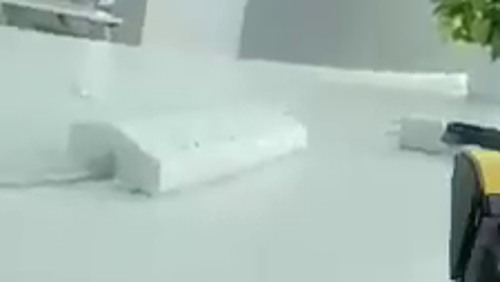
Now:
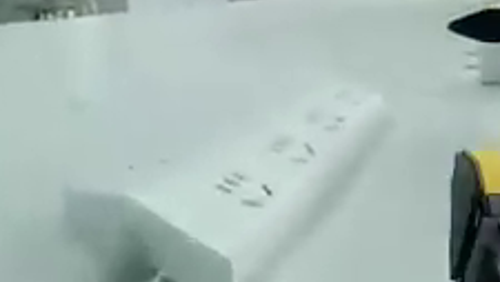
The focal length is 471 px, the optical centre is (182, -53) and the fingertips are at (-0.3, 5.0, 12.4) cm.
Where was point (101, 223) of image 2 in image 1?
[92, 144]
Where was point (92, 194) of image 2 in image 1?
[91, 124]
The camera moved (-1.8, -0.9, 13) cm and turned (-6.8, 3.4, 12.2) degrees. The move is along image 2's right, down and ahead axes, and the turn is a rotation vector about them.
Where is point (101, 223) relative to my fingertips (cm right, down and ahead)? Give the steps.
Same point in image 1: (92, 144)
Lens distortion: too large to triangulate
Depth ≈ 17.9 cm
Right of the camera ≈ -3.6 cm
Down from the camera ≈ 12.1 cm
Offset = (right, down, depth) − fingertips = (-3.6, 12.1, 17.9) − (-0.3, 5.0, 12.4) = (-3.3, 7.1, 5.5) cm
Would the fingertips close on that exact spot? no
